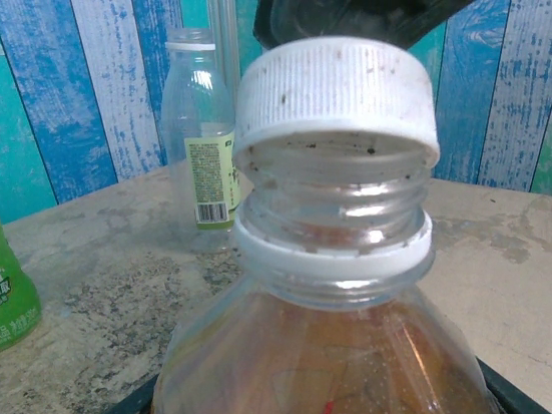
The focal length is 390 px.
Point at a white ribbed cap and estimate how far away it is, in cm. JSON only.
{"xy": [318, 92], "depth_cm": 5.8}
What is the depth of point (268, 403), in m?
0.063
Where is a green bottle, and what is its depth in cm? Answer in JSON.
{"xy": [20, 306], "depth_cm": 27.0}
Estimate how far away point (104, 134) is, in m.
0.559
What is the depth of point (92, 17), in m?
0.513
